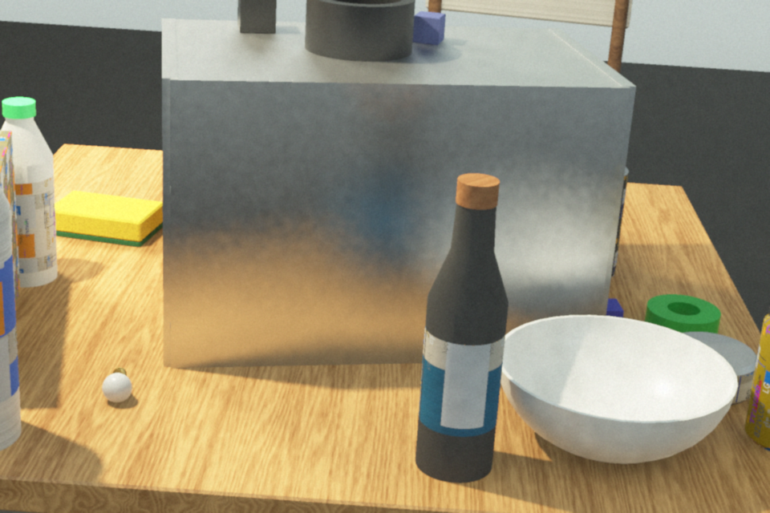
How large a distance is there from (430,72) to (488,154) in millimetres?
86

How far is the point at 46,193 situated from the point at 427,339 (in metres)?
0.479

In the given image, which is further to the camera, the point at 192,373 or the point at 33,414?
the point at 192,373

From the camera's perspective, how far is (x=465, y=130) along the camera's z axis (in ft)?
3.587

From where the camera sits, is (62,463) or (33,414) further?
(33,414)

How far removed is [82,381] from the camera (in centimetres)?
109.9

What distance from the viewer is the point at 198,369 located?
113.2 centimetres

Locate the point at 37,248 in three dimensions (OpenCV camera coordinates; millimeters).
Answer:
(-338, -8, 1265)

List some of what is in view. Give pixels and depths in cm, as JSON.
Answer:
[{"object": "bulb", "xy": [117, 385], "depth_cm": 105.6}]

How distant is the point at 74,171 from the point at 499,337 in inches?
32.58

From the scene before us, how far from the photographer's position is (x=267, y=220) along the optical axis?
1096 mm

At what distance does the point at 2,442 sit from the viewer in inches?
38.89

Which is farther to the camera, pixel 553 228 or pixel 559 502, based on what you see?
pixel 553 228

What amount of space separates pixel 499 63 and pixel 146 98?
3.541 meters

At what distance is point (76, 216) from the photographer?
4.565 ft

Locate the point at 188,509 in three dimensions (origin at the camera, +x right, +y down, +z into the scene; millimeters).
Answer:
(-144, 186, 958)

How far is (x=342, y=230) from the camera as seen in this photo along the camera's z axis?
111.0 cm

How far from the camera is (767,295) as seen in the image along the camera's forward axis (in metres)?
3.192
